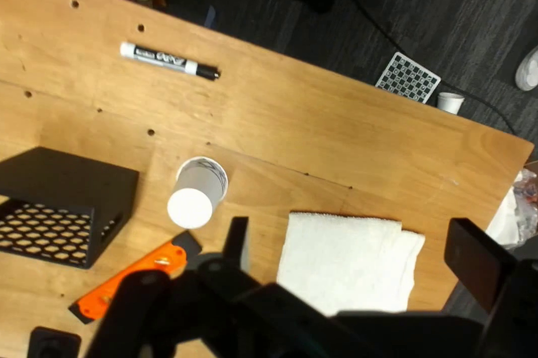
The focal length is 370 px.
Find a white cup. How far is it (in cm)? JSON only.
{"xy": [198, 194], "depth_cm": 43.0}
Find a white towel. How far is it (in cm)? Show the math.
Pixel: (348, 258)
Opposite edges: (282, 255), (412, 276)
Span in pixels = √((412 - 282)² + (276 - 255)²) = 132 px
Physical span ≈ 20.8 cm
Depth = focal length × physical span / span in pixels = 370 × 20.8 / 132 = 58.3 cm
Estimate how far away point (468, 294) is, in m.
1.751
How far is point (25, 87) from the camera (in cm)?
47.5
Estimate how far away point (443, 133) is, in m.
0.515
